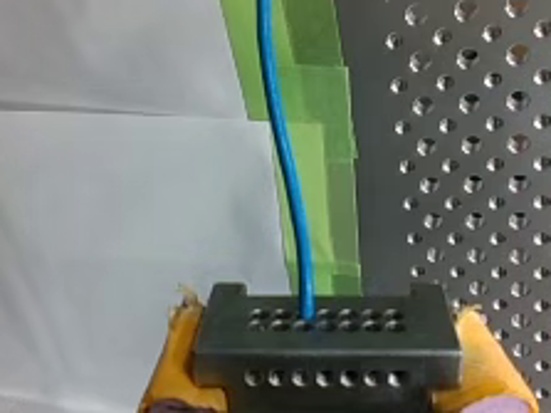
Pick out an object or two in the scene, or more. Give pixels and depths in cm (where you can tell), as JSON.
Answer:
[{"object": "tape", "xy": [332, 102], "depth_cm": 34.1}, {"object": "connector", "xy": [327, 344]}, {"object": "cable", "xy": [287, 166]}]

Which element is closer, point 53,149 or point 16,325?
point 53,149

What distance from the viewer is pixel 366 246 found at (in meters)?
0.377

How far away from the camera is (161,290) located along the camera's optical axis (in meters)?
0.450

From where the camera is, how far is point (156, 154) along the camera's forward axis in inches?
15.34

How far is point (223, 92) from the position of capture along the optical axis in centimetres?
35.6

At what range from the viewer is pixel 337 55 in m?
0.329

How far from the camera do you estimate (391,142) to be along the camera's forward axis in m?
0.342

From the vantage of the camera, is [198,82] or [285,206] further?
[285,206]

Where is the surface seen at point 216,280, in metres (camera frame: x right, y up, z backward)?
(-0.034, -0.043, -0.427)

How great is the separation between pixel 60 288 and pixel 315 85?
23.6 centimetres

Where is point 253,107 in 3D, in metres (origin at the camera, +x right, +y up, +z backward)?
(-0.010, 0.047, -0.355)

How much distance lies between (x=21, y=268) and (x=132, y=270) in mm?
84

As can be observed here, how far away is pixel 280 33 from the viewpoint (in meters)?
0.331

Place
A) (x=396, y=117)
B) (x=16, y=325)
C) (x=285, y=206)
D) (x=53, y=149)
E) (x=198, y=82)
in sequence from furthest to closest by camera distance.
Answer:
(x=16, y=325), (x=53, y=149), (x=285, y=206), (x=198, y=82), (x=396, y=117)

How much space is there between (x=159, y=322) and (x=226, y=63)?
19.2 centimetres

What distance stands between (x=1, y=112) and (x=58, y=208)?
0.208ft

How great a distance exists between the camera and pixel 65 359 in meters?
0.529
